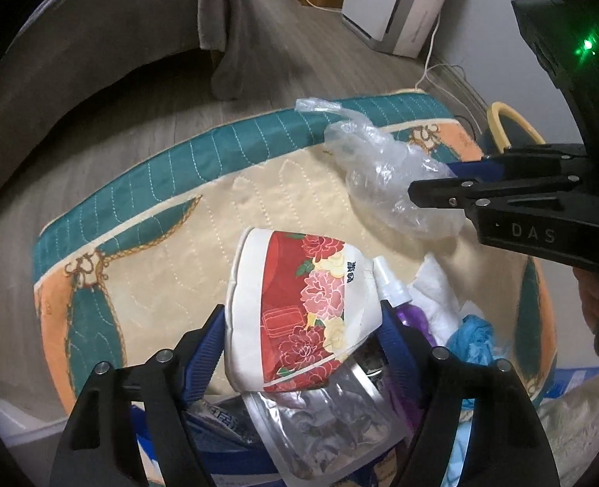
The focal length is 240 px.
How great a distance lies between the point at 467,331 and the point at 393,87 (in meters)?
0.747

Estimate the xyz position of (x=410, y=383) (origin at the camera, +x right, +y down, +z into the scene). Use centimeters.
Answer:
(3.7, 4.6, 6.3)

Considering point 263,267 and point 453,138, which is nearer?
point 263,267

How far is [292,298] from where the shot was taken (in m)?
0.119

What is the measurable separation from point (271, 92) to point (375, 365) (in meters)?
0.620

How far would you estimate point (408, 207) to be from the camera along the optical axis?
141mm

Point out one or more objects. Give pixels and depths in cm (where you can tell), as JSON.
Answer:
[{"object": "crumpled clear plastic bag", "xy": [385, 172]}, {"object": "silver foil pouch", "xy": [323, 424], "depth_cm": 8.9}, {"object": "white nozzle", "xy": [393, 286], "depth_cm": 14.2}]

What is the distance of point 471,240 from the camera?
0.172m

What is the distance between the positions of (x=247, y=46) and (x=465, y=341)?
2.369 feet

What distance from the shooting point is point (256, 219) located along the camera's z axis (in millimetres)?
161

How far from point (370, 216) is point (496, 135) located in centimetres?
21.9

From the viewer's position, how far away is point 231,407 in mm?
103

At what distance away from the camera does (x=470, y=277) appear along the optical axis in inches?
6.39

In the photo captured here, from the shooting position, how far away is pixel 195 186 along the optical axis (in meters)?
0.158

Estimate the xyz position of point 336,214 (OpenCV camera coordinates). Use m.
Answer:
(0.026, -0.021, 0.168)

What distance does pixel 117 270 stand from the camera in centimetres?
13.7

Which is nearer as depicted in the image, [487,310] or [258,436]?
[258,436]
